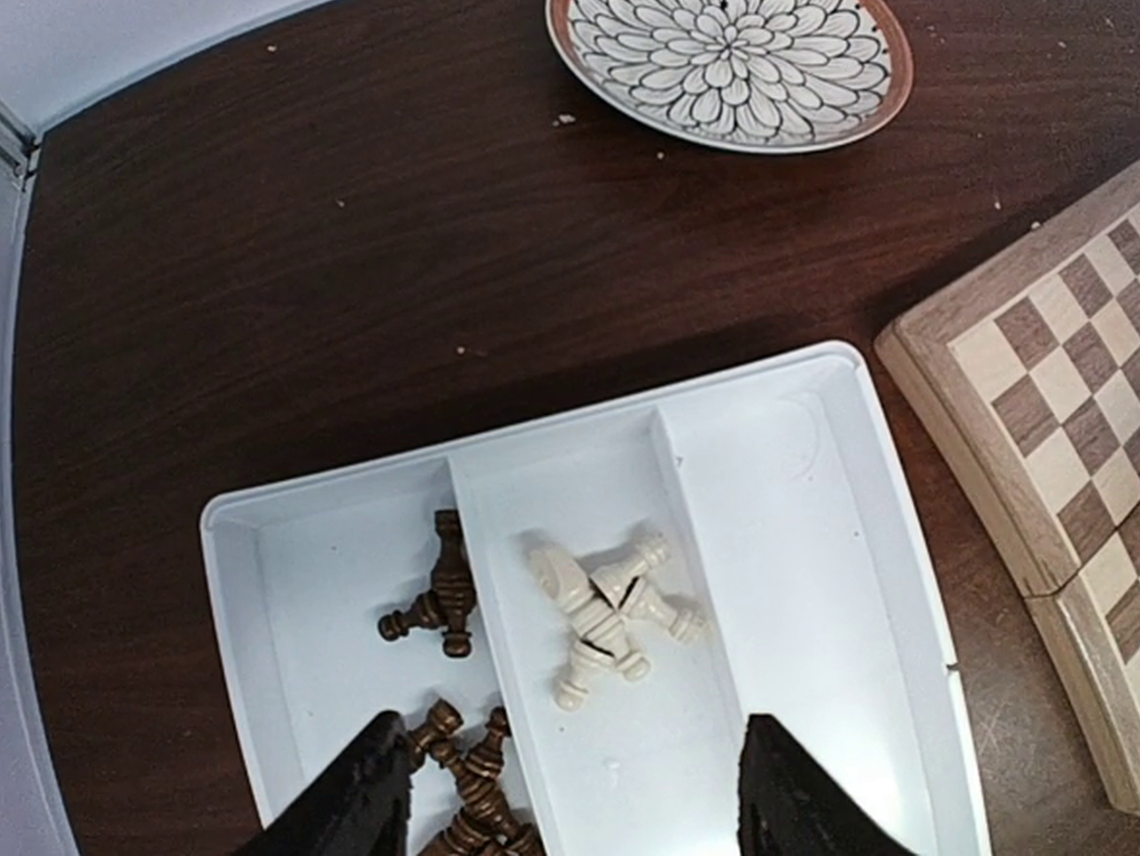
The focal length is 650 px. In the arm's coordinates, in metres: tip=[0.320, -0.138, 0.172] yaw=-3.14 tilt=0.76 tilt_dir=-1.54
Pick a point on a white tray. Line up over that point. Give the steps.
White tray: at (766, 468)
Spot straight below the gripper: (589, 677)
Offset right in the picture ≈ 0.075 m
Offset up in the picture ≈ 0.084 m
Picture right, in the arm's axes = (cos(yaw), sin(yaw)) = (cos(-3.14), sin(-3.14)) = (-1.000, -0.002)
Picture up, in the arm's axes = (-sin(yaw), cos(yaw)) = (0.002, -1.000)
Move = offset right · picture right + offset up · picture up = 0.075 · (-1.000, -0.002) + 0.084 · (0.002, -1.000) = (-0.075, -0.084) m
Target = tip + move = (0.320, -0.138) + (-0.075, -0.084) = (0.245, -0.222) m
Distance to move = √((-0.075)² + (-0.084)²) = 0.113 m
Lined up before moving (within 0.02 m)? 0.113 ≥ 0.02, so no
